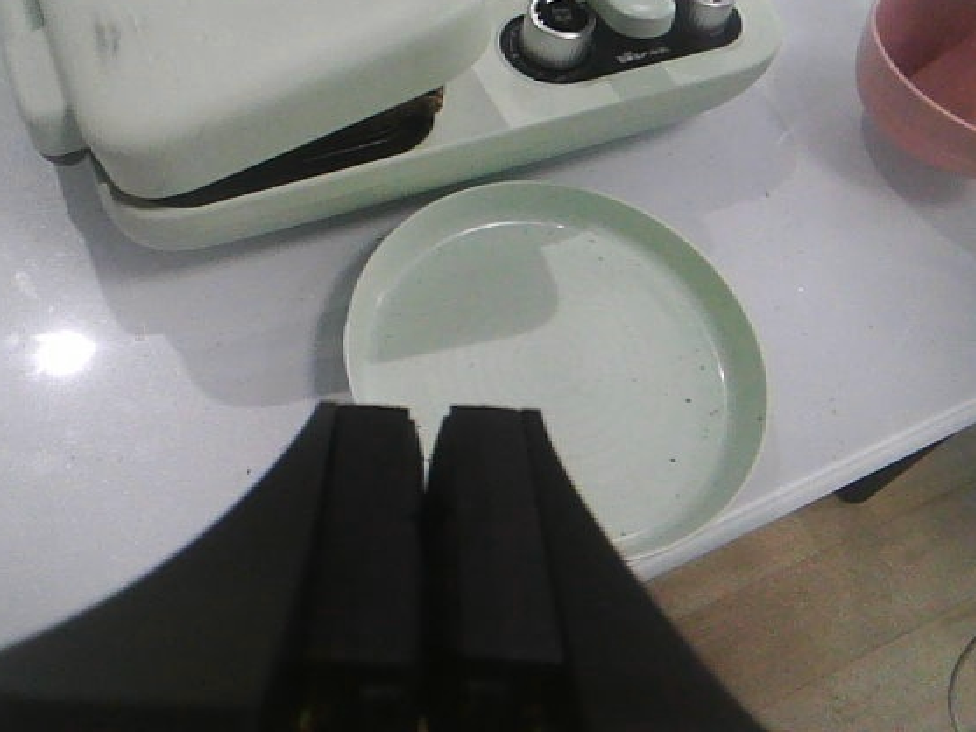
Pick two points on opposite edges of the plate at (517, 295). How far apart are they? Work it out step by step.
Physical size ≈ 18.5 cm
Opposite edges: (379, 247), (757, 451)
Size in pixels = √((757 - 379)² + (451 - 247)²) = 430 px
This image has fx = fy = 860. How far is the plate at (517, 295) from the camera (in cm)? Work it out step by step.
Distance = focal length × physical size / size in pixels = 860 × 18.5 / 430 = 37.0 cm
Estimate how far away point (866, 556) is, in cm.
115.2
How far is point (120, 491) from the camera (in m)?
0.34
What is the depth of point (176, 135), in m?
0.31
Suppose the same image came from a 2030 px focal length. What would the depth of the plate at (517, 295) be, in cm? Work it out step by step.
Distance = focal length × physical size / size in pixels = 2030 × 18.5 / 430 = 87.3 cm
